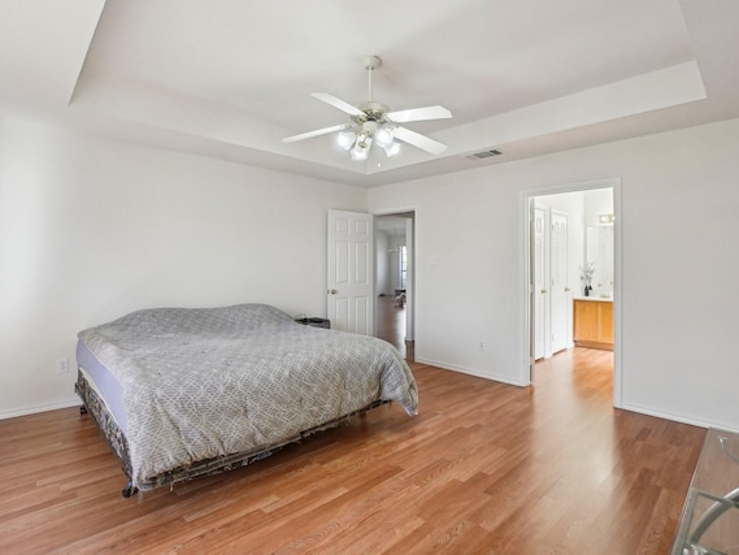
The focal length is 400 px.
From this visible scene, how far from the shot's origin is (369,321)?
5664 mm

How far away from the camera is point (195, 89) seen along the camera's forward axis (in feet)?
10.3

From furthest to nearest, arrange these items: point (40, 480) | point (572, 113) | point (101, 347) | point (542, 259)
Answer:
point (542, 259) > point (572, 113) > point (101, 347) > point (40, 480)

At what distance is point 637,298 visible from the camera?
3.47m

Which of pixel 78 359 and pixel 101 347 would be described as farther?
pixel 78 359

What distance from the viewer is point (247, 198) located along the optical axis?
4.45 m

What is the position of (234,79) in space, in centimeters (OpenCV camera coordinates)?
(-103, -150, 299)

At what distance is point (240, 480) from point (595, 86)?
3736mm

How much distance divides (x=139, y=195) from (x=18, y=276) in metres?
1.15

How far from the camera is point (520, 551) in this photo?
1743 mm

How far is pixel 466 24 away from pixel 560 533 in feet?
8.92

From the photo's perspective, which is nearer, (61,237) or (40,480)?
(40,480)

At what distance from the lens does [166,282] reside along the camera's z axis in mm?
3896

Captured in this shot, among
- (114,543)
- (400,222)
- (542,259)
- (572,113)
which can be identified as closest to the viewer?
(114,543)

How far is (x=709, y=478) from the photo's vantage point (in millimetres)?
1661

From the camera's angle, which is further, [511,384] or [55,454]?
[511,384]

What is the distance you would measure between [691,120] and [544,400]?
2.59m

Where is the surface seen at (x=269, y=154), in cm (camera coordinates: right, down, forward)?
(-101, -125, 399)

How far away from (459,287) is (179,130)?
10.9ft

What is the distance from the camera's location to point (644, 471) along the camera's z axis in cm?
243

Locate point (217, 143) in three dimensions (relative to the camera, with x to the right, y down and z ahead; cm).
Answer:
(-142, -124, 366)

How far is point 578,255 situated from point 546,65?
14.0 feet

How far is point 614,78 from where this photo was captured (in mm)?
2940
